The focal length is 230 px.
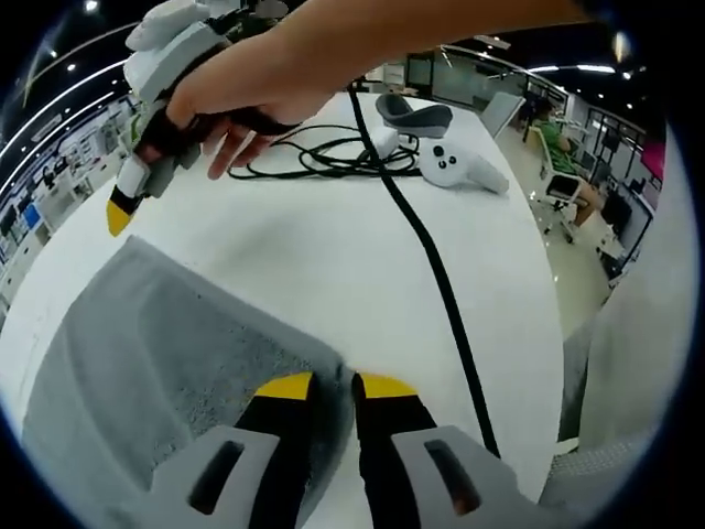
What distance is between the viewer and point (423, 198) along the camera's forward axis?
0.252 m

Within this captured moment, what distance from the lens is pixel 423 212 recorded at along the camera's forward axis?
0.767 ft

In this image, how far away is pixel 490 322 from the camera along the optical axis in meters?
0.145

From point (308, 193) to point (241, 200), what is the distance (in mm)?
84

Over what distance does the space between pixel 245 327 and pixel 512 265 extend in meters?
0.236

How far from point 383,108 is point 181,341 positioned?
52.9cm

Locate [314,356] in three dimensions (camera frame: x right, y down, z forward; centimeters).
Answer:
(-1.9, 5.4, 13.4)

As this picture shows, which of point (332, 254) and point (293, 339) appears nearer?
point (293, 339)

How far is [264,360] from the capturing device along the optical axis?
0.429ft

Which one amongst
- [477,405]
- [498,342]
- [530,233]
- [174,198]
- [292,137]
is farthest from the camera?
[292,137]

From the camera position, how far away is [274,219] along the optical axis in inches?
8.90

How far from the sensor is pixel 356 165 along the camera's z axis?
0.287 meters

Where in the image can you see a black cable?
(444,287)

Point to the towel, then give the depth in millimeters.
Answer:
(165, 364), 120 millimeters

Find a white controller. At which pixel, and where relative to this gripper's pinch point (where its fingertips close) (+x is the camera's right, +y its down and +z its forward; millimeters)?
(463, 168), offset (150, -176, 124)

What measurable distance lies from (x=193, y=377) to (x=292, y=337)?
0.250 ft

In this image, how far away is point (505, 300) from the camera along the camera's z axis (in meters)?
0.157

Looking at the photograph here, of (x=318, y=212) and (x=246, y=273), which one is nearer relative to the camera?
(x=246, y=273)

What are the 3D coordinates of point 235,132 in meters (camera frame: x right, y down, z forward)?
(-0.088, -0.107, 0.148)

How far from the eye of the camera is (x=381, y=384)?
97 millimetres
